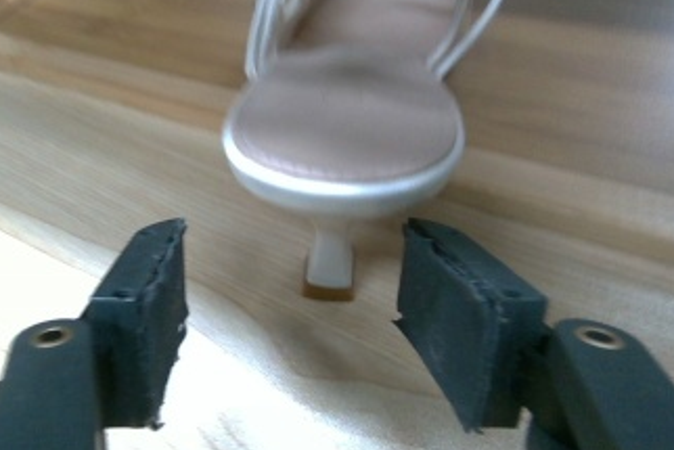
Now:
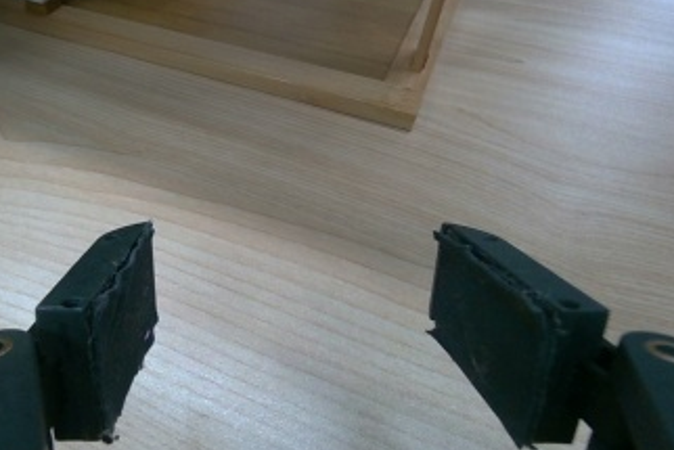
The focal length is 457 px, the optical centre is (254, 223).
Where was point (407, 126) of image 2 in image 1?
out of view
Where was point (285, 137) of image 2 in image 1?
out of view
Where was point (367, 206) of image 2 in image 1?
out of view
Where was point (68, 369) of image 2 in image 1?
on the gripper
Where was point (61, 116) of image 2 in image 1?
[373, 323]
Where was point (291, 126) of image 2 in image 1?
out of view
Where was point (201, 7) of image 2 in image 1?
[501, 100]
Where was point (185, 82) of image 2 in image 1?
[549, 250]
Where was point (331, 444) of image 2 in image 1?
out of view
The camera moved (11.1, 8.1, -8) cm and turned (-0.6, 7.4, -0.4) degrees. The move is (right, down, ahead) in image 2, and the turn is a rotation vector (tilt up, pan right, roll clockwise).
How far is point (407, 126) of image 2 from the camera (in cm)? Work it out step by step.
Match in image 1: out of view, so can't triangulate
Depth ≈ 21.0 cm
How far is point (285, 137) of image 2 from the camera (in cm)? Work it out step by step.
Match in image 1: out of view, so can't triangulate
Depth ≈ 20.9 cm
